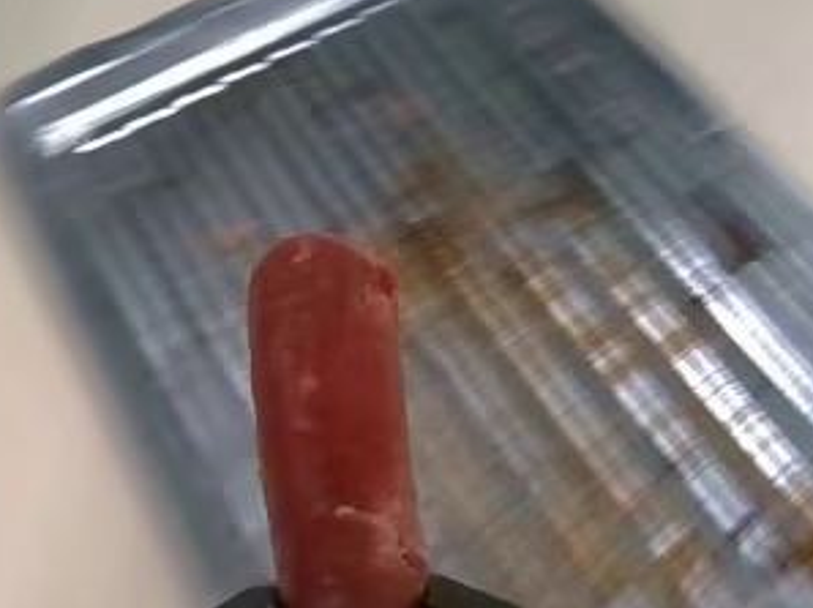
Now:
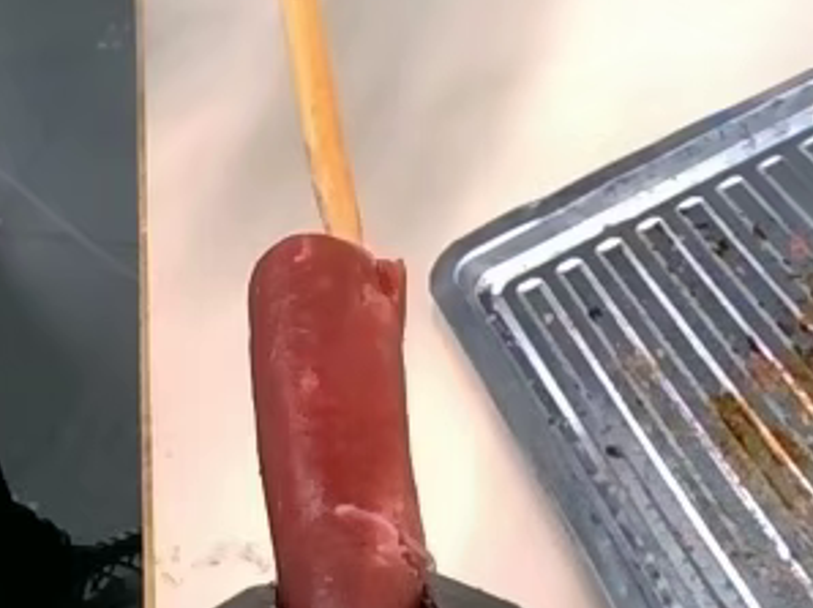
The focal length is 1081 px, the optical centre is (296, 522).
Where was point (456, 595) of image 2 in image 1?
on the gripper
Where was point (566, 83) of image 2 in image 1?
out of view
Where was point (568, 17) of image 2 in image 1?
out of view
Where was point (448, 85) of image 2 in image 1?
out of view
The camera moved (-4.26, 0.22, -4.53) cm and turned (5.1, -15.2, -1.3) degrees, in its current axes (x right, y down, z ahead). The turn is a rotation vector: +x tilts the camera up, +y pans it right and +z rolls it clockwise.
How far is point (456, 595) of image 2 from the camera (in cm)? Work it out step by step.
In image 1: it moves with the camera, so can't triangulate
Depth ≈ 8.8 cm
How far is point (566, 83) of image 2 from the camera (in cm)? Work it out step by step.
In image 1: out of view, so can't triangulate
Depth ≈ 35.3 cm
